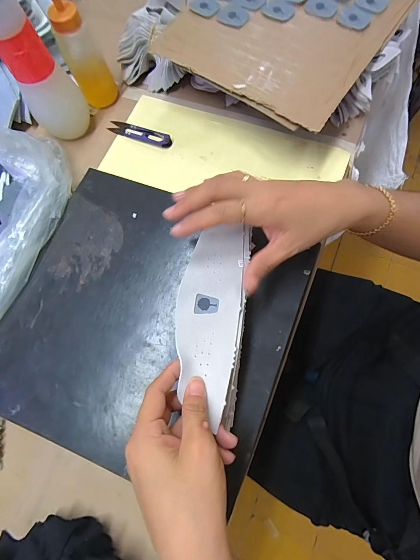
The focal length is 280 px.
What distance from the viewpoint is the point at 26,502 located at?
28.4 centimetres

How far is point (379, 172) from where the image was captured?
599mm

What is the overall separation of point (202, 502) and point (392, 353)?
0.309 meters

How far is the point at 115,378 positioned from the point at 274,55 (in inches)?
16.34

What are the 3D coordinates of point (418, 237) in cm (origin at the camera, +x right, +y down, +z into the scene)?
(22.4, -4.6, 30.3)

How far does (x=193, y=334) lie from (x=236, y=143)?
275 mm

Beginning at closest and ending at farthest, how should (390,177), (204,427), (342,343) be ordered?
1. (204,427)
2. (342,343)
3. (390,177)

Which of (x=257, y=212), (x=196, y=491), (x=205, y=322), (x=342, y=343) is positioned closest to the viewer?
(x=196, y=491)

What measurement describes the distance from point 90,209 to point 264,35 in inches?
12.08

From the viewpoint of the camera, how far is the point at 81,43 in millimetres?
354

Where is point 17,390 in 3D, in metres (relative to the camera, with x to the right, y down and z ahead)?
(-0.202, 0.116, 0.296)

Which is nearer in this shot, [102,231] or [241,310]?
[241,310]

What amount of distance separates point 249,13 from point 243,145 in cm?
16.0

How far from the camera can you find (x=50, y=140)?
393mm

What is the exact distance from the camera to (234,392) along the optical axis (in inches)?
10.92

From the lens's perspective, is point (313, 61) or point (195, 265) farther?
point (313, 61)

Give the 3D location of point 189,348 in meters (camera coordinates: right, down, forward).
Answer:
(-0.018, 0.061, 0.253)

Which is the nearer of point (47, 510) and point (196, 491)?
point (196, 491)

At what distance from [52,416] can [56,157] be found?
1.029 ft

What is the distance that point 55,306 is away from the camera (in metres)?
0.320

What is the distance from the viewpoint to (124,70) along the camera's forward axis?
42.3 centimetres

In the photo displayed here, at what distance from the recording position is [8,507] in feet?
0.937

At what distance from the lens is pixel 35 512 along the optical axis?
280 mm
